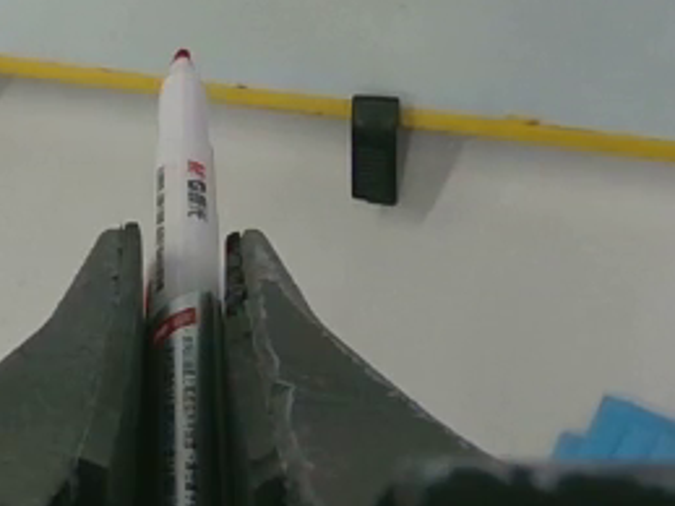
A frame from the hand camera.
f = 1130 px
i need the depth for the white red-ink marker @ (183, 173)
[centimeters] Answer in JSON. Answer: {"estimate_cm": 16}
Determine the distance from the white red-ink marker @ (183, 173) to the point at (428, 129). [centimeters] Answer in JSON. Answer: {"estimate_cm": 16}
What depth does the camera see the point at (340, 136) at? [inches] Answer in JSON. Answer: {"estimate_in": 14}
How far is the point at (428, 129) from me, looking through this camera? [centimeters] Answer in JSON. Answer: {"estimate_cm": 31}
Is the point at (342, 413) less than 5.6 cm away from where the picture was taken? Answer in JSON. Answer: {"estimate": false}
